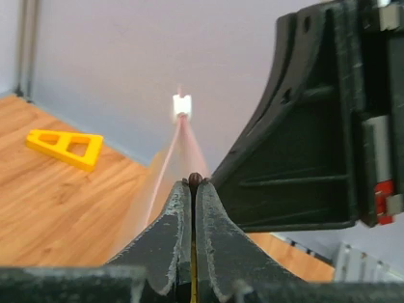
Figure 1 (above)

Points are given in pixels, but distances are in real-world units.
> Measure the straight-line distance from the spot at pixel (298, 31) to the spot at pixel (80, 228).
50.5 cm
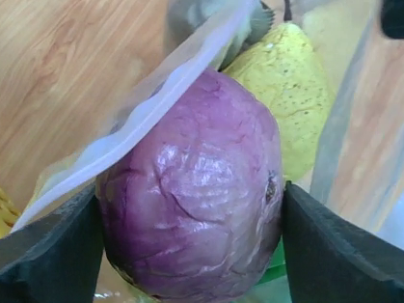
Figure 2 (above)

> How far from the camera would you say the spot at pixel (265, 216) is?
12.3 cm
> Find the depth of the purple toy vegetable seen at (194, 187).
10.9 cm
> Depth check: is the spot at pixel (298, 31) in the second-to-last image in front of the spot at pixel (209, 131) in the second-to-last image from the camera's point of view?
Yes
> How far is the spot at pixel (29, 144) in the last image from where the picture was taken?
38.9 cm
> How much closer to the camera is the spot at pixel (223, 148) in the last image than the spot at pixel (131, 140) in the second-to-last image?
74.8 cm
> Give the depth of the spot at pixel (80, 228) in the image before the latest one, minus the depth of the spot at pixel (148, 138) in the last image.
50.1 cm
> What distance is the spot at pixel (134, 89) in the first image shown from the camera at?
80.8 cm
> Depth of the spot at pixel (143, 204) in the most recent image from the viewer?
11.0 cm
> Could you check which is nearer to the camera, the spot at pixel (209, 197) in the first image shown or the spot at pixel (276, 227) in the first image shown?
The spot at pixel (209, 197) in the first image shown
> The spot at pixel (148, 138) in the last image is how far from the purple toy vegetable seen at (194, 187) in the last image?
1.8 cm
